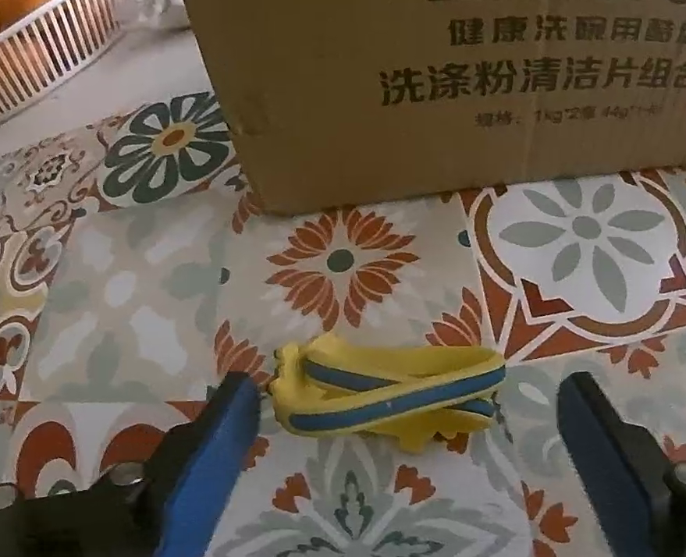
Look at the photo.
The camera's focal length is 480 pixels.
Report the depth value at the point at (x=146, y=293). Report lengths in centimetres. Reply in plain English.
The point at (x=146, y=293) is at a depth of 18.2 cm.
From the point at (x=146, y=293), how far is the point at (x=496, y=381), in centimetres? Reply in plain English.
The straight-line distance between the point at (x=146, y=293) and the point at (x=496, y=381) is 13.6 cm.
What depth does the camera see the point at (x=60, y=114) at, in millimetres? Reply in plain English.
The z-distance from the camera to the point at (x=60, y=114) is 306 mm.
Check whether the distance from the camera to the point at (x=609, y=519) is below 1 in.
No.
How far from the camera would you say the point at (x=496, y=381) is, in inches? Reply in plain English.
The point at (x=496, y=381) is at a depth of 4.6 in.
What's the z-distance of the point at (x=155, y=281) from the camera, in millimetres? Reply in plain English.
Seen from the camera, the point at (x=155, y=281) lies at a depth of 185 mm.
